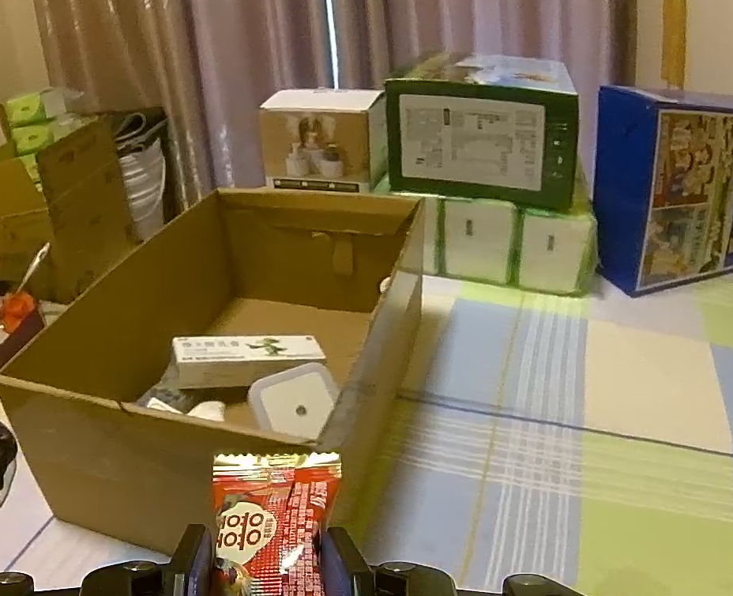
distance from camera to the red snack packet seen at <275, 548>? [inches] 5.3
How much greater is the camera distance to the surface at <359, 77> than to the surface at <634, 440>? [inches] 45.7
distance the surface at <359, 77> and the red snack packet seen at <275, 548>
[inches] 64.7
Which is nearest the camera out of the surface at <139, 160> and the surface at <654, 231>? surface at <654, 231>
